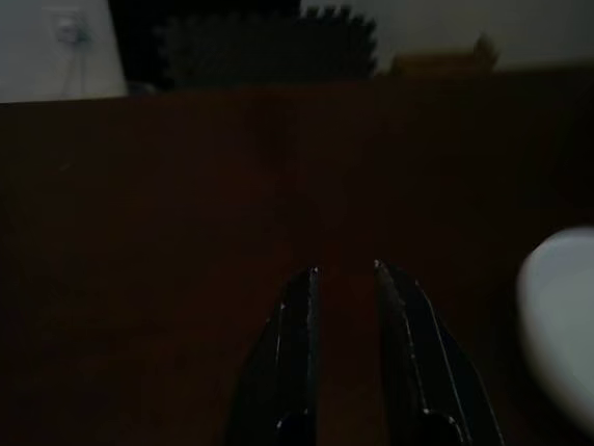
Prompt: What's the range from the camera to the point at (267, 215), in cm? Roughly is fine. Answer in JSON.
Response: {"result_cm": 31}

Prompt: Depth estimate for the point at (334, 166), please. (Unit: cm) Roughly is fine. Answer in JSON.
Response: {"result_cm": 36}

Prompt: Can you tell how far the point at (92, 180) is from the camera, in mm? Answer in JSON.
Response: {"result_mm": 314}

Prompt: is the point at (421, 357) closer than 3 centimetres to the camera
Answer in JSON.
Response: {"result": false}

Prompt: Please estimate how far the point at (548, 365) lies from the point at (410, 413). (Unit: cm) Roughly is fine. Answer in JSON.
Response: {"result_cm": 22}

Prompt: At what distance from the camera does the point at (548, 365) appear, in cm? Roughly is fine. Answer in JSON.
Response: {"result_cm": 24}

